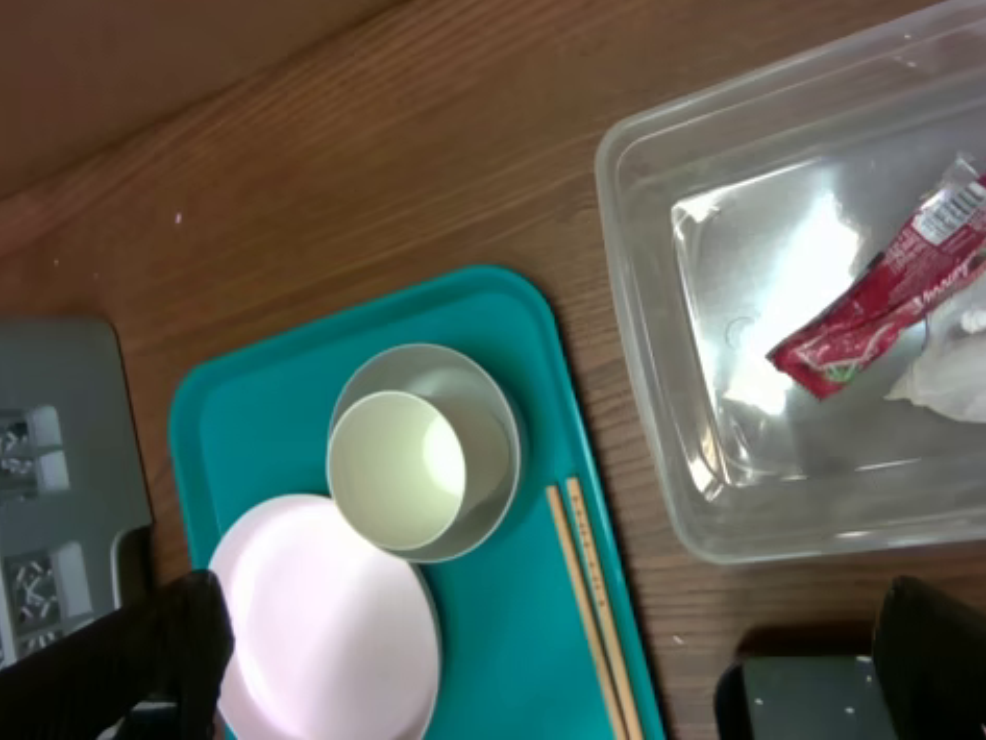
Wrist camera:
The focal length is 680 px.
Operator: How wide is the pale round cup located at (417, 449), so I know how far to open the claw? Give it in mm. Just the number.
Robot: 85
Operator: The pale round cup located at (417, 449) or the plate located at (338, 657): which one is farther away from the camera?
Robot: plate
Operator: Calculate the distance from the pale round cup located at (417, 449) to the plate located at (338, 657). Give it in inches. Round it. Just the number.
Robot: 8
